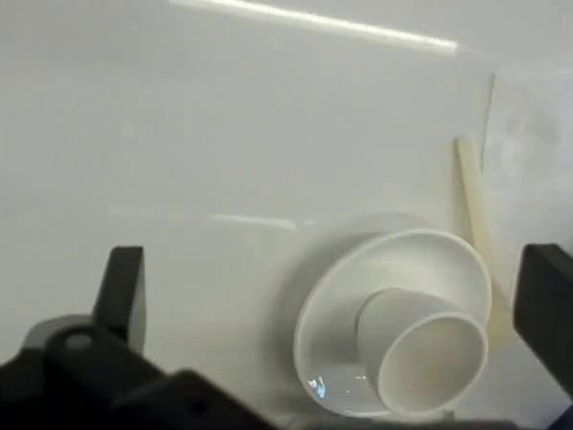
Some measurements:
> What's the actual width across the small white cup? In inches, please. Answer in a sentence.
The small white cup is approximately 2.6in in width.
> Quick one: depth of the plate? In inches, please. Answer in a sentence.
The scene depth at the plate is 15.1in.
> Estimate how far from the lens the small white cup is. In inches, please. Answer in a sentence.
In camera coordinates, the small white cup has a depth of 13.6in.
